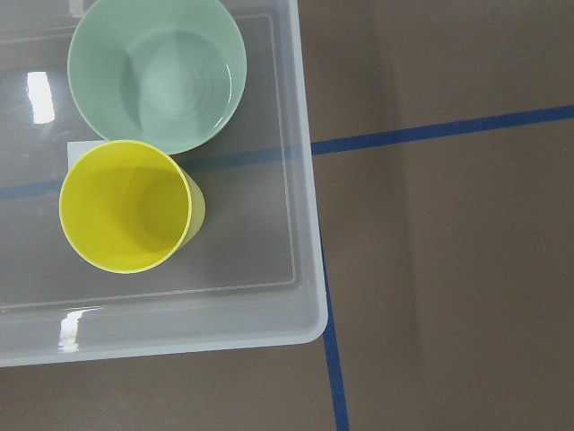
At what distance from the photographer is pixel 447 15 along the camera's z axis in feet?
1.049

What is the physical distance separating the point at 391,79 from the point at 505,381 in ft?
0.809

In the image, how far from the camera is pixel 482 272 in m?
0.318

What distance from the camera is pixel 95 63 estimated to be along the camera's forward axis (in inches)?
11.81

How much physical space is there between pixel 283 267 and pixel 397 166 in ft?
0.382

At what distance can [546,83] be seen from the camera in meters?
0.318

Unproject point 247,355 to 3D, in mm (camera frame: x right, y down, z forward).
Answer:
(-30, 105, 321)

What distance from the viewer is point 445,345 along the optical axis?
0.319 meters

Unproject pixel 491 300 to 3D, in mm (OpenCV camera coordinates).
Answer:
(155, 63, 318)

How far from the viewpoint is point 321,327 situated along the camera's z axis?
8.80 inches

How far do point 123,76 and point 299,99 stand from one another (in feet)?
0.554

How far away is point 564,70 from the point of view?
31.8 cm

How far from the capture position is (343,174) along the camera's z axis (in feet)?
1.052

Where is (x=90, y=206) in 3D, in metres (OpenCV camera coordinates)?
(-0.127, -0.007, 0.269)

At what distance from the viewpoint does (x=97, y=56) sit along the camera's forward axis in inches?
11.79

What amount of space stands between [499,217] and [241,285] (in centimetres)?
20.4

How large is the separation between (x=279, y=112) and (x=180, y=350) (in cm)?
18.7

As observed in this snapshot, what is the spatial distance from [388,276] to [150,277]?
183 millimetres
